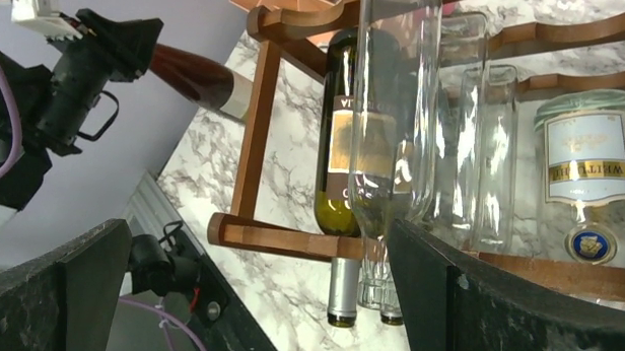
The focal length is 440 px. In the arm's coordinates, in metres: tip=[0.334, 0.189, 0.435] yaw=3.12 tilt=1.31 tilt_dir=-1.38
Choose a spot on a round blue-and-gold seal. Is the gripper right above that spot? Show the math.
Round blue-and-gold seal: at (592, 244)
Going straight down, the gripper lands at: (523, 300)
Offset right in the image ~ 0.075 m
Offset up in the image ~ 0.035 m
Image right, in the arm's axes = (cos(yaw), sin(yaw)) = (cos(3.12), sin(3.12)) = (-1.000, 0.022)
Image up, in the arm's axes = (-sin(yaw), cos(yaw)) = (-0.022, -1.000)
Move = offset right * image right + offset up * image up = 0.075 * (-1.000, 0.022) + 0.035 * (-0.022, -1.000) = (-0.076, -0.033) m
New position = tip + move = (0.334, 0.189) + (-0.076, -0.033) = (0.258, 0.156) m
Length of the move = sqrt((-0.076)**2 + (-0.033)**2) = 0.083 m
Lined up (within 0.02 m)? 0.083 >= 0.02, so no
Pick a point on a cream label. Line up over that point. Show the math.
Cream label: at (588, 153)
Going straight down, the gripper lands at: (523, 300)
Offset right in the image ~ 0.090 m
Offset up in the image ~ 0.111 m
Image right, in the arm's axes = (cos(yaw), sin(yaw)) = (cos(3.12), sin(3.12)) = (-1.000, 0.022)
Image up, in the arm's axes = (-sin(yaw), cos(yaw)) = (-0.022, -1.000)
Move = offset right * image right + offset up * image up = 0.090 * (-1.000, 0.022) + 0.111 * (-0.022, -1.000) = (-0.092, -0.109) m
New position = tip + move = (0.334, 0.189) + (-0.092, -0.109) = (0.242, 0.080) m
Length of the move = sqrt((-0.092)**2 + (-0.109)**2) = 0.143 m
Lined up before the move (within 0.02 m)? 0.143 >= 0.02, so no
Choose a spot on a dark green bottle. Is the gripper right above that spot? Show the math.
Dark green bottle: at (337, 214)
Going straight down, the gripper lands at: (523, 300)
Offset right in the image ~ -0.112 m
Offset up in the image ~ 0.075 m
Image right, in the arm's axes = (cos(yaw), sin(yaw)) = (cos(3.12), sin(3.12)) = (-1.000, 0.022)
Image up, in the arm's axes = (-sin(yaw), cos(yaw)) = (-0.022, -1.000)
Move = offset right * image right + offset up * image up = -0.112 * (-1.000, 0.022) + 0.075 * (-0.022, -1.000) = (0.110, -0.077) m
New position = tip + move = (0.334, 0.189) + (0.110, -0.077) = (0.444, 0.112) m
Length of the move = sqrt(0.110**2 + (-0.077)**2) = 0.134 m
Lined up (within 0.02 m)? 0.134 >= 0.02, so no
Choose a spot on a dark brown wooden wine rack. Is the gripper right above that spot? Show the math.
Dark brown wooden wine rack: at (256, 128)
Going straight down, the gripper lands at: (523, 300)
Offset right in the image ~ -0.155 m
Offset up in the image ~ 0.153 m
Image right, in the arm's axes = (cos(yaw), sin(yaw)) = (cos(3.12), sin(3.12)) = (-1.000, 0.022)
Image up, in the arm's axes = (-sin(yaw), cos(yaw)) = (-0.022, -1.000)
Move = offset right * image right + offset up * image up = -0.155 * (-1.000, 0.022) + 0.153 * (-0.022, -1.000) = (0.152, -0.156) m
New position = tip + move = (0.334, 0.189) + (0.152, -0.156) = (0.486, 0.033) m
Length of the move = sqrt(0.152**2 + (-0.156)**2) = 0.218 m
Lined up (within 0.02 m)? 0.218 >= 0.02, so no
